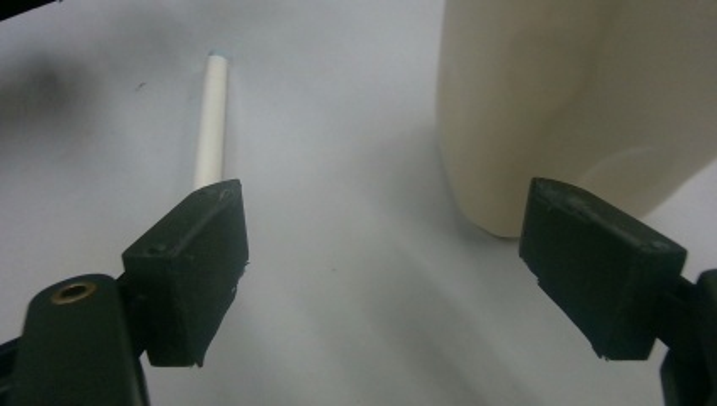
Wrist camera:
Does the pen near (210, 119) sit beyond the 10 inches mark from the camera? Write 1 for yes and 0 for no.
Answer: 0
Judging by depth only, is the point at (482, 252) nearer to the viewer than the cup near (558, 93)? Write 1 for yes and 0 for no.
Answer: 0
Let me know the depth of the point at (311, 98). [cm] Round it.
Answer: Around 21 centimetres.
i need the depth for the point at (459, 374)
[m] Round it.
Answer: Looks like 0.13 metres.
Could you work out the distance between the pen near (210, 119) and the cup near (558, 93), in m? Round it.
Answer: Looks like 0.16 metres.
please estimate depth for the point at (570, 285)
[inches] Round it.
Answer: Approximately 3 inches.
